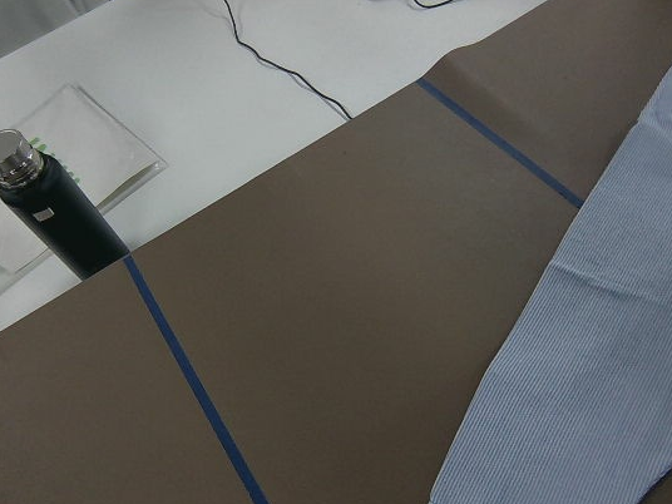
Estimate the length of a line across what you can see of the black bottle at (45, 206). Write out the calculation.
Real span: about 6.7 cm
Opposite edges: (27, 225), (73, 180)
Apparent span = sqrt((73 - 27)^2 + (225 - 180)^2) = 64 px
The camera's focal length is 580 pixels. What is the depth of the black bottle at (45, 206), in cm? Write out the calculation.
Depth = focal length * real span / apparent span = 580 * 6.7 / 64 = 60.7 cm
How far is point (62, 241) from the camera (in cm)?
65.2
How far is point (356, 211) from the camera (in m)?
0.614
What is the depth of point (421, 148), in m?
0.643
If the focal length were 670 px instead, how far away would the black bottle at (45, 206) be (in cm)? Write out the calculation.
Depth = focal length * real span / apparent span = 670 * 6.7 / 64 = 70.1 cm
